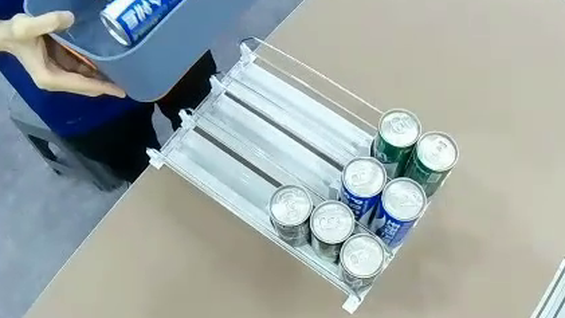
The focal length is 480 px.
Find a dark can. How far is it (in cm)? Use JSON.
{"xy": [436, 153], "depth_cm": 54.3}
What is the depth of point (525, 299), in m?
0.62
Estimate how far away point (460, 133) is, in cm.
69.3
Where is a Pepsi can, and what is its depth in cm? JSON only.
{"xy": [401, 204], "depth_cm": 53.1}
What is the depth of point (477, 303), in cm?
62.4
